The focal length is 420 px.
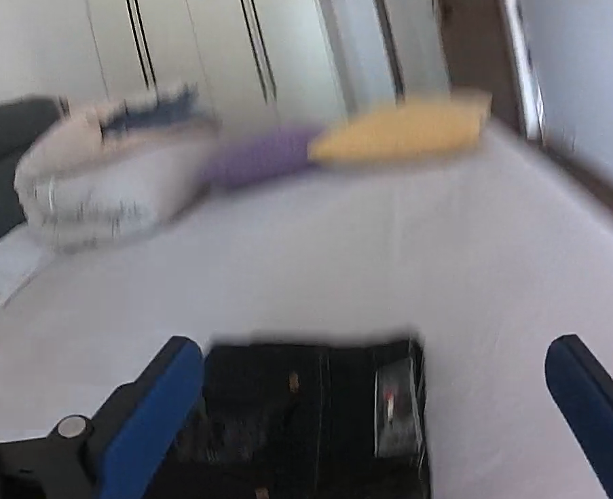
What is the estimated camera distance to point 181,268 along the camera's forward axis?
0.839 metres

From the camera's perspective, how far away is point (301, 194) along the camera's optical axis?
102.5cm

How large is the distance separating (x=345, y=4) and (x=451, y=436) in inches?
114.35

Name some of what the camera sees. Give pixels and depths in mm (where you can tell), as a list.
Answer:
- white bed sheet (440, 262): 564 mm
- black pants (305, 452)

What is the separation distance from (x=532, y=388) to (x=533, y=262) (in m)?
0.217

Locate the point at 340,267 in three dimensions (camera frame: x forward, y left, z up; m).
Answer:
(0.644, -0.052, -0.028)

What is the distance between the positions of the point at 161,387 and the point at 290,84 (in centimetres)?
249.5

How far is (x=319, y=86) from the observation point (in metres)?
2.368

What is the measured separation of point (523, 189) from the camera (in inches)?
26.56

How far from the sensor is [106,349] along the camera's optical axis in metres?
0.630

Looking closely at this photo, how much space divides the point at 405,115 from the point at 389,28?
210.6 centimetres

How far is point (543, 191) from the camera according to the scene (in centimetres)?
64.2

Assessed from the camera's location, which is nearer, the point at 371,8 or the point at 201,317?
the point at 201,317

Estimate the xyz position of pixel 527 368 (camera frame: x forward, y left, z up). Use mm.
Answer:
(340, -201, -117)

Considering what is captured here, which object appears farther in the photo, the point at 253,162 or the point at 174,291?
the point at 253,162

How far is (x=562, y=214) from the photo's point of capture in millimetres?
552

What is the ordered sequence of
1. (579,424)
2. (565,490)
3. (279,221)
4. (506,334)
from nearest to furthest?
(579,424), (565,490), (506,334), (279,221)

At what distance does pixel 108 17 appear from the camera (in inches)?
86.57
